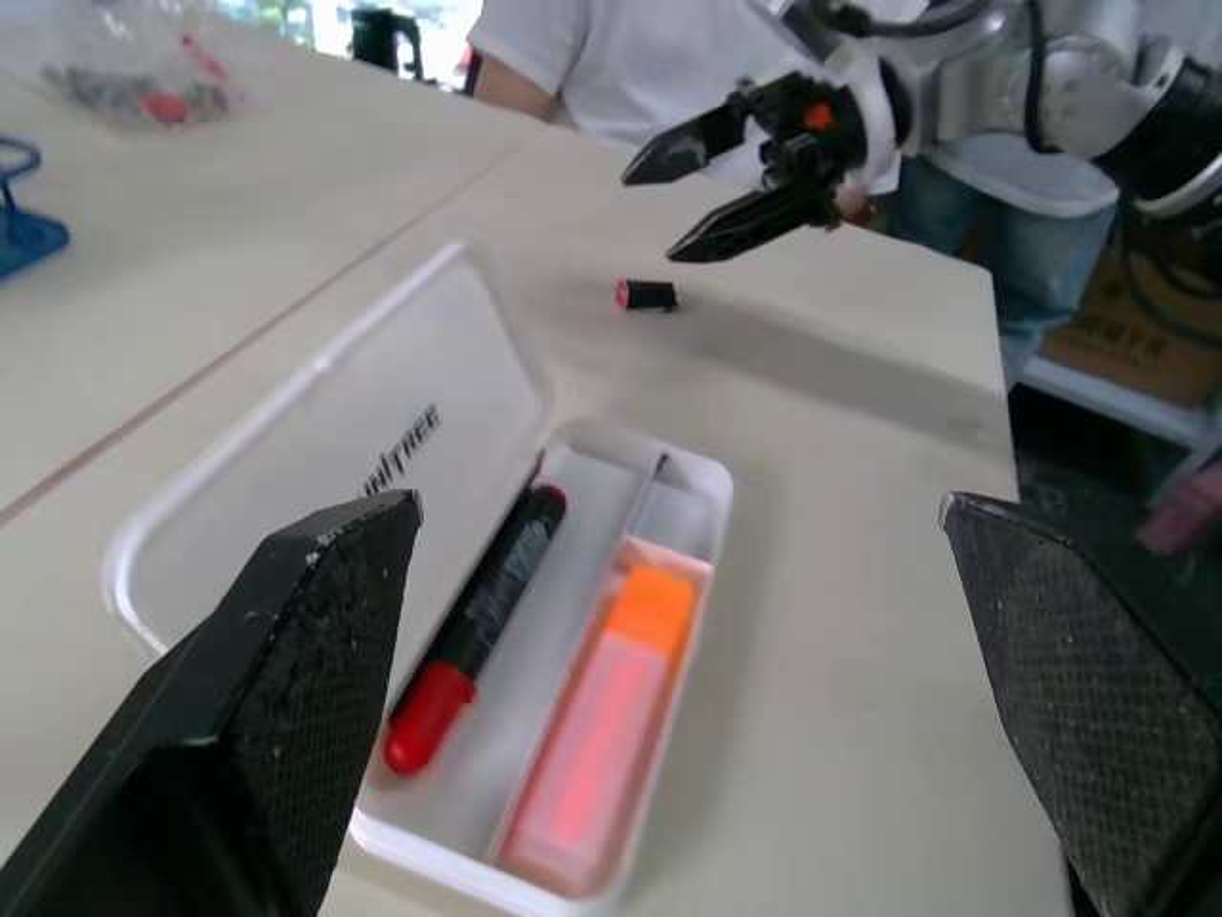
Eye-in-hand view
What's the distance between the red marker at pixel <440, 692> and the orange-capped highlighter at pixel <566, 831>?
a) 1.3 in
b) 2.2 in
b
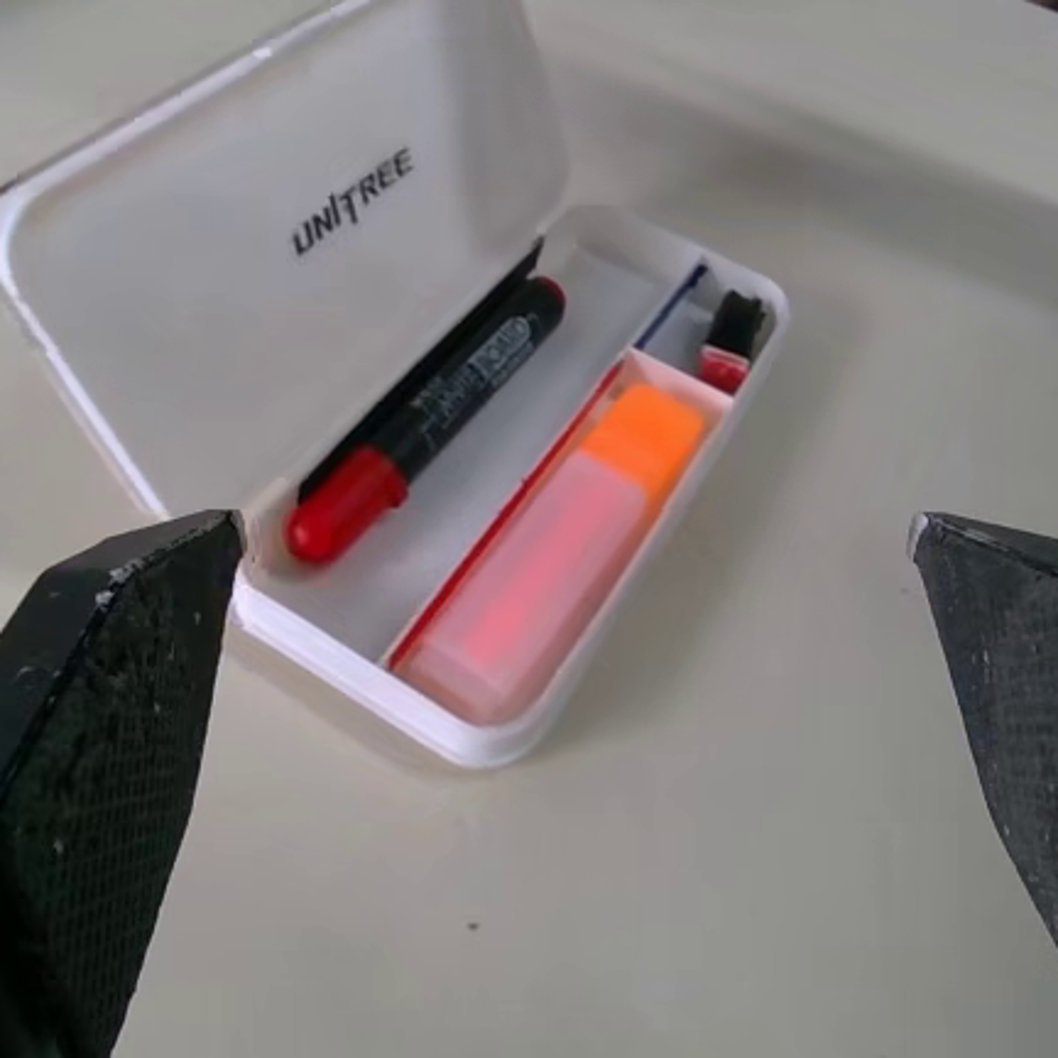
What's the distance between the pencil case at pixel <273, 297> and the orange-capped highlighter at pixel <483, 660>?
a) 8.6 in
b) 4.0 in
b
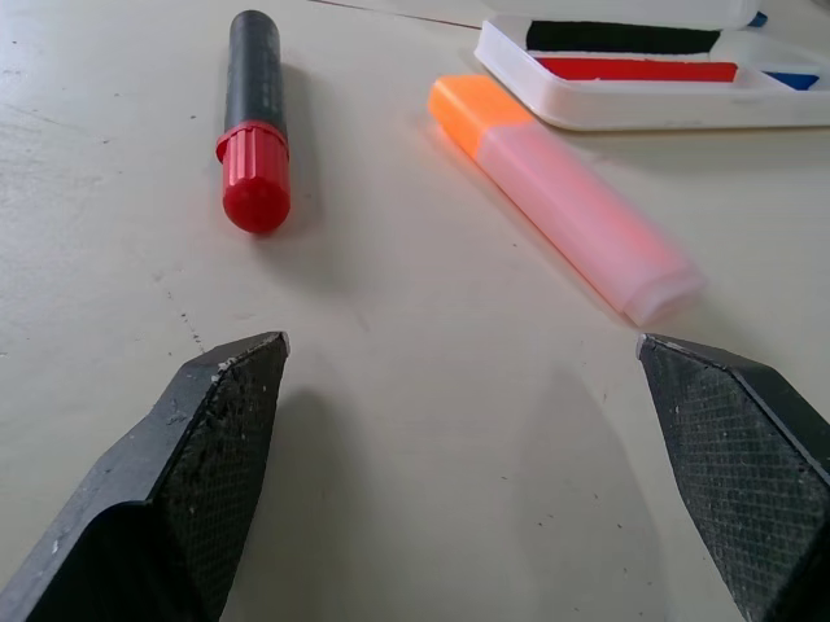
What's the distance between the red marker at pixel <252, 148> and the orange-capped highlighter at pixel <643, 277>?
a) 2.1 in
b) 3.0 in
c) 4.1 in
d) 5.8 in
c
